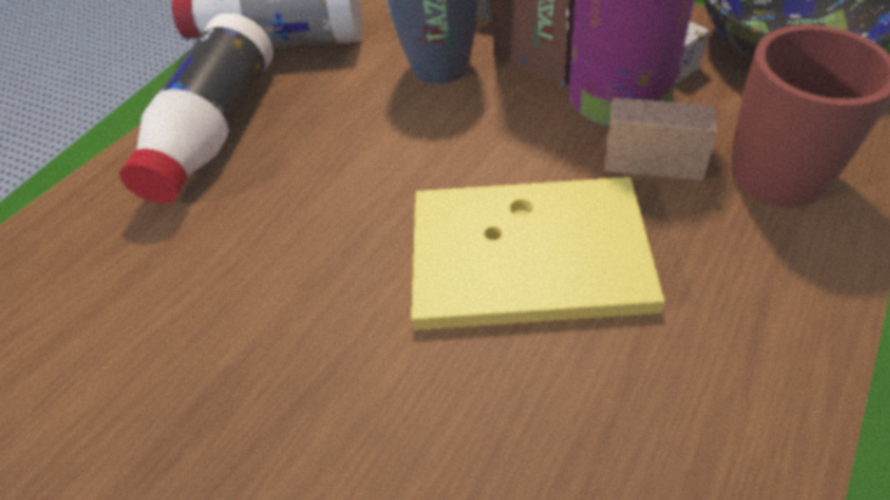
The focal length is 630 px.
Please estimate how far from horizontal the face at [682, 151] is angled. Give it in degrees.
90
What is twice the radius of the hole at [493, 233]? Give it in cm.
1.0
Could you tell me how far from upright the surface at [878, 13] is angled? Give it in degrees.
34
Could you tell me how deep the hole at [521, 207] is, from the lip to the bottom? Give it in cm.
0.6
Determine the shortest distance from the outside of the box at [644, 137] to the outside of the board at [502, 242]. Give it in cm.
1.2
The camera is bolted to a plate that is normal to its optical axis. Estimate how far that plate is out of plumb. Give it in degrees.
51
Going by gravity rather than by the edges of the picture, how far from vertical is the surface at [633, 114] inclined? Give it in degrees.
88
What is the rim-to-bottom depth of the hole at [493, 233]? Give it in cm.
0.8
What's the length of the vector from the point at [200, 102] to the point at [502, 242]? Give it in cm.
19.4
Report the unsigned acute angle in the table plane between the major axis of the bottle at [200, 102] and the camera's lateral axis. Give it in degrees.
81
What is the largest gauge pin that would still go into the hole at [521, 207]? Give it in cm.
1.3
